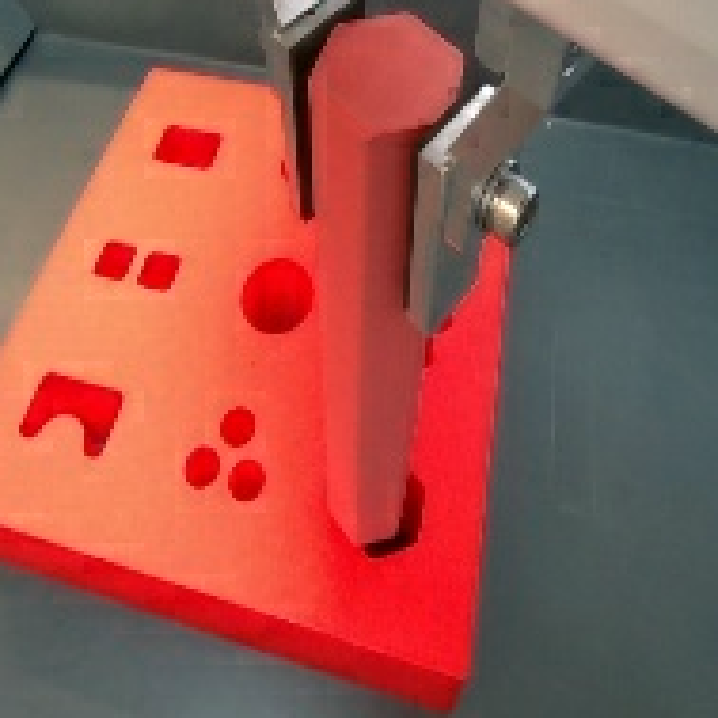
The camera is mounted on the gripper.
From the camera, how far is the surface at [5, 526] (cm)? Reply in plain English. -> The range from the camera to the surface at [5, 526] is 24 cm.
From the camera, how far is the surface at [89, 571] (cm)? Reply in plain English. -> The range from the camera to the surface at [89, 571] is 25 cm.
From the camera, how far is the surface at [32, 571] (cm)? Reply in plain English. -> The range from the camera to the surface at [32, 571] is 28 cm.
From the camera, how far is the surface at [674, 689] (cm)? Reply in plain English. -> The range from the camera to the surface at [674, 689] is 26 cm.
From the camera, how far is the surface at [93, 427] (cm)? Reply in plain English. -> The range from the camera to the surface at [93, 427] is 29 cm.
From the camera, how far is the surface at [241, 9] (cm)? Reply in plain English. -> The range from the camera to the surface at [241, 9] is 42 cm.
